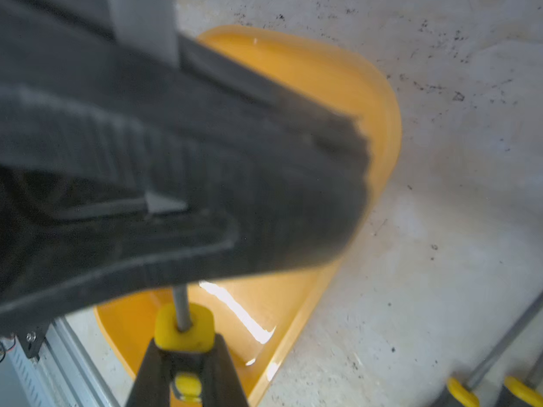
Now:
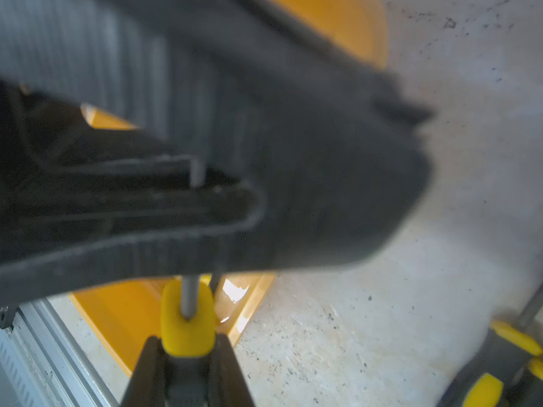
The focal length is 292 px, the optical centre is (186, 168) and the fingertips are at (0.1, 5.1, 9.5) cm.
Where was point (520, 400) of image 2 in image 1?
out of view
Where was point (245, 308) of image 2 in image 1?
[274, 355]
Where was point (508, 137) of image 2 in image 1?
[519, 204]
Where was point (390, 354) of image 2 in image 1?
out of view
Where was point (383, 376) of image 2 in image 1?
out of view
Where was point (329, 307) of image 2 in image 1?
[353, 355]
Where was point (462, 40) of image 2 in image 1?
[470, 112]
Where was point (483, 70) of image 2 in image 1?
[491, 140]
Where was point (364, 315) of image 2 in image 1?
[388, 366]
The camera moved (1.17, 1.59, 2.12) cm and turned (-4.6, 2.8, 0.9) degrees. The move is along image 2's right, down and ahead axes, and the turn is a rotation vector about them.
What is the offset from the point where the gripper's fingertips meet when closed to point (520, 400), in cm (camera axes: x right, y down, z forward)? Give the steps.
Same point in image 1: out of view, so can't triangulate
Estimated depth ≈ 13.0 cm
Right of the camera ≈ 15.0 cm
Down from the camera ≈ 9.7 cm
From the fingertips = (right, down, depth) − fingertips = (15.0, 9.7, 13.0) − (0.1, 5.1, 9.5) = (14.9, 4.6, 3.5) cm
Between the fingers? no
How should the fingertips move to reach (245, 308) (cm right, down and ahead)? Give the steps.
Same point in image 1: (274, 355)
Lens distortion: small
With the camera's turn undone = (274, 355) rotated by (4.6, -2.8, -0.9) degrees = (258, 320)
Disparity in x = 258 − 245 = 13 px
Pixels from centre = 258 − 186 = 72 px
Depth = (focal length × move right − pixels from centre × move ahead) / disparity = (292 × 1.17 − 72 × 2.12) / 13 = (341.64 − 152.64) / 13 = 189 / 13 = 14.5 cm
Right of the camera ≈ 2.9 cm
Down from the camera ≈ 6.5 cm
From the fingertips = (right, down, depth) − fingertips = (2.9, 6.5, 14.5) − (0.1, 5.1, 9.5) = (2.8, 1.4, 5.0) cm
Between the fingers? no
